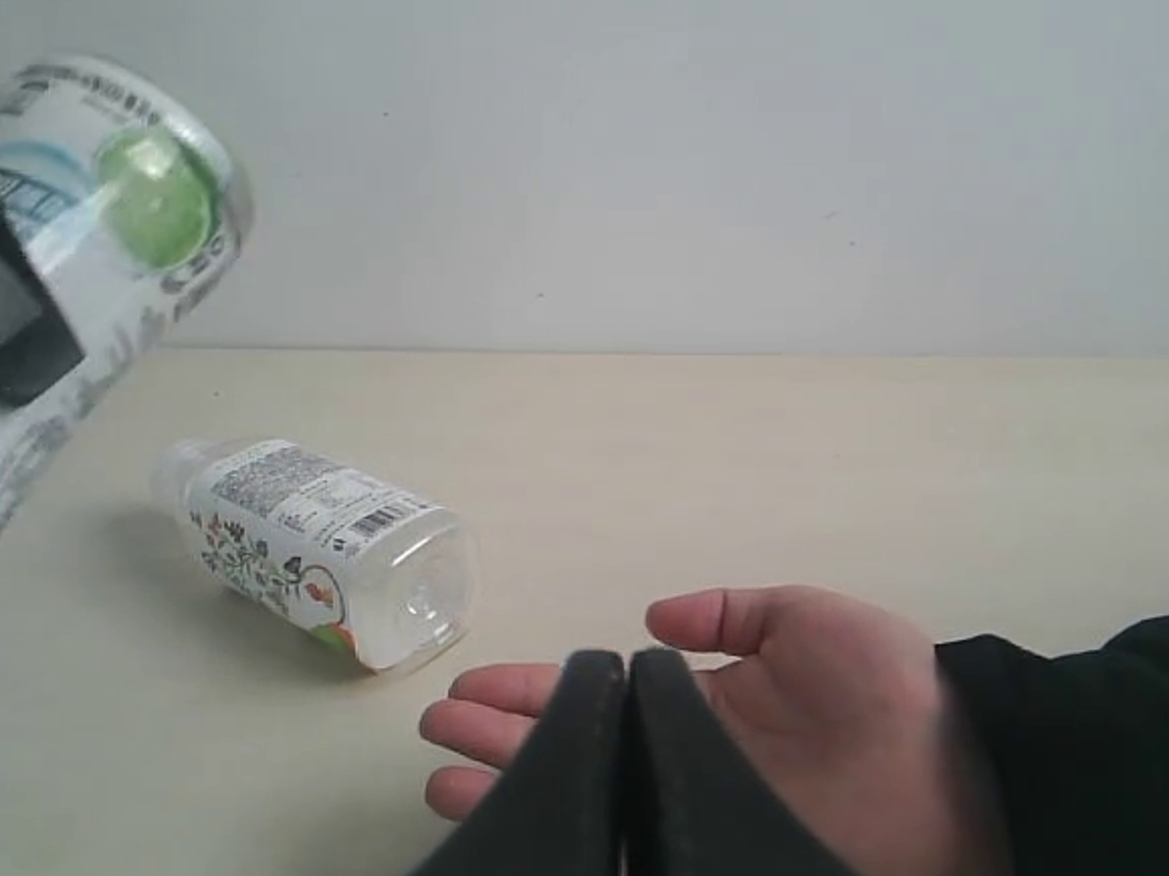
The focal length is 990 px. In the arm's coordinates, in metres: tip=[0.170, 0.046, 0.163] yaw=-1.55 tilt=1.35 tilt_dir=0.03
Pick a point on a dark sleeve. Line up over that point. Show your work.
Dark sleeve: pixel (1127, 768)
Where the gripper would land: below the picture
Offset right in the picture ≈ 0.104 m
Offset up in the picture ≈ 0.060 m
Picture right, in the arm's axes = (cos(yaw), sin(yaw)) = (cos(-1.55), sin(-1.55)) = (0.021, -1.000)
Picture up, in the arm's axes = (-sin(yaw), cos(yaw)) = (1.000, 0.021)
Move = offset right · picture right + offset up · picture up = 0.104 · (0.021, -1.000) + 0.060 · (1.000, 0.021) = (0.062, -0.103) m
Goal = tip + move = (0.170, 0.046) + (0.062, -0.103) = (0.232, -0.057) m
Distance to move = √(0.062² + (-0.103)²) = 0.120 m
Lined up before the move (within 0.02 m)? 0.120 ≥ 0.02, so no
